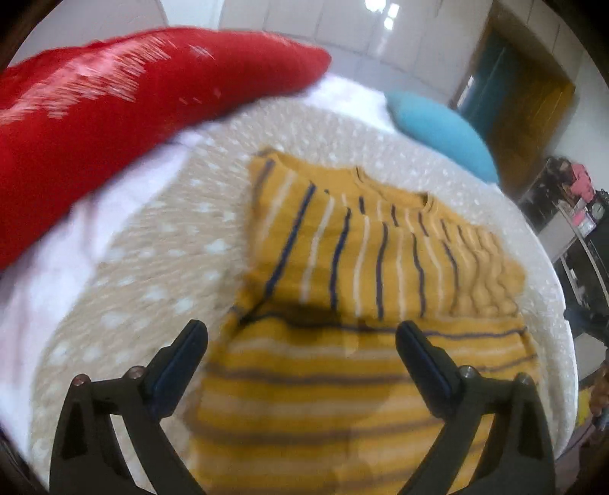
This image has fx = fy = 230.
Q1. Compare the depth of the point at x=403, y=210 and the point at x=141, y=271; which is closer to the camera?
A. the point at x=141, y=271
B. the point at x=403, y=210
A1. A.

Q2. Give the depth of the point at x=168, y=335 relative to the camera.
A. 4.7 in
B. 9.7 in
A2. A.

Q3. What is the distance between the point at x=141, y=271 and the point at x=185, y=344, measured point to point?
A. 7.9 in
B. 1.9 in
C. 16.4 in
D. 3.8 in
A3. D.

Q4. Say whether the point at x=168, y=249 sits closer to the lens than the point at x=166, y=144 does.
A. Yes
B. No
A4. A.

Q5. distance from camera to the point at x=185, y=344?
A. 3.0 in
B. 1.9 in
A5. A.

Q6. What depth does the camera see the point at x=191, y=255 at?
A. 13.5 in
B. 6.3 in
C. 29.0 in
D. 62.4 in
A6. B.

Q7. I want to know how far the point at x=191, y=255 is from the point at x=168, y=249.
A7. 0.8 in

